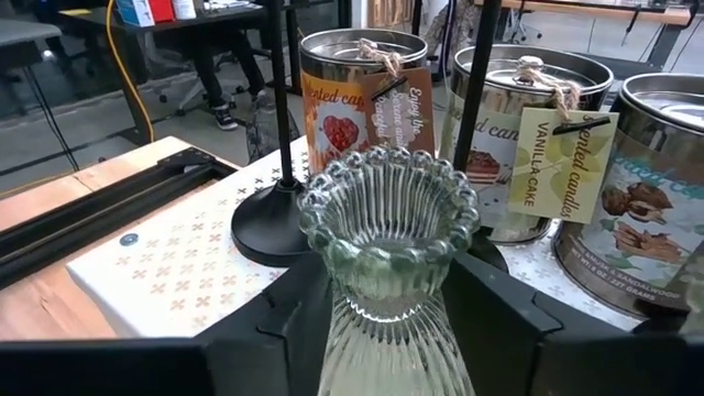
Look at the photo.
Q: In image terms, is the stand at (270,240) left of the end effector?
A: yes
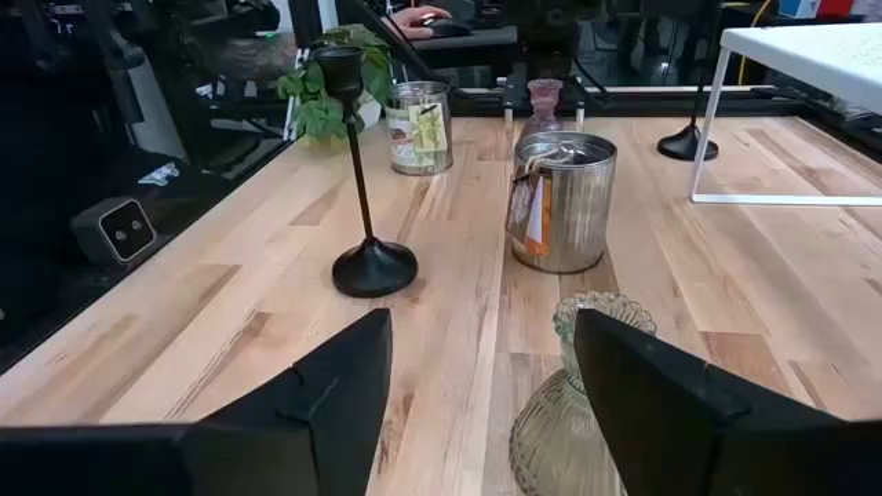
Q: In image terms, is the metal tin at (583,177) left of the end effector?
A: no
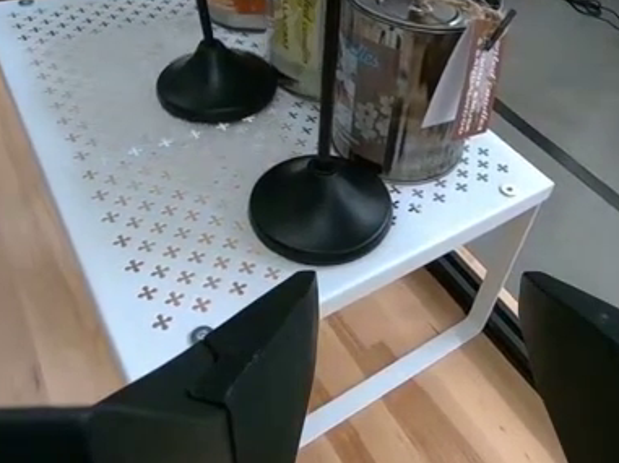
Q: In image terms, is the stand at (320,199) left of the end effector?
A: yes
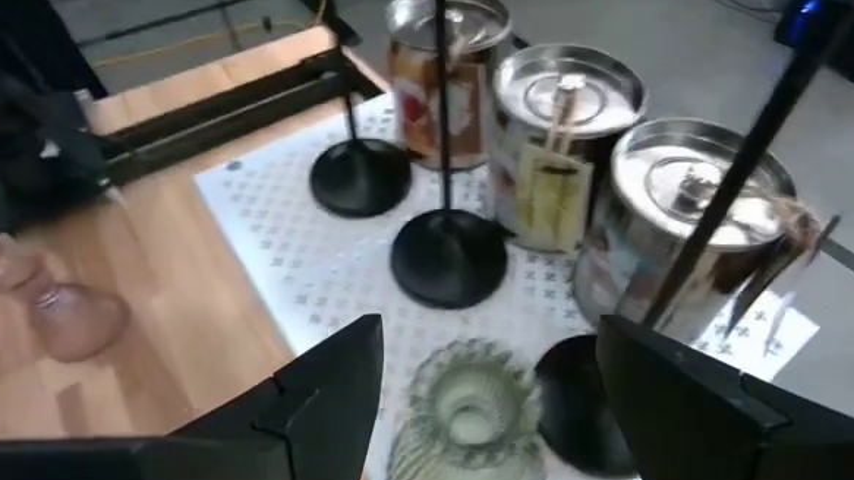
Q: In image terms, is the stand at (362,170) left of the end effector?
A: yes
